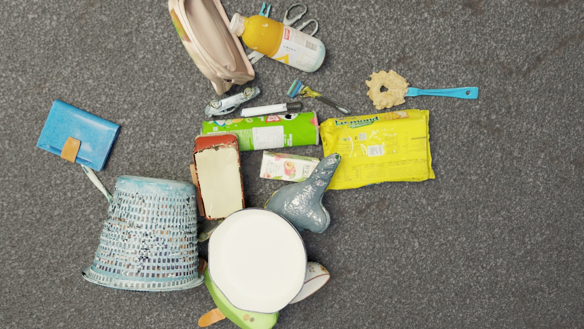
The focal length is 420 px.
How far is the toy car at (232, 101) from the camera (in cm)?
84.9
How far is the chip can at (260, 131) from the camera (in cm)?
85.9
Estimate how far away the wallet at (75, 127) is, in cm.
84.4
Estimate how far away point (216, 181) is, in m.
0.779
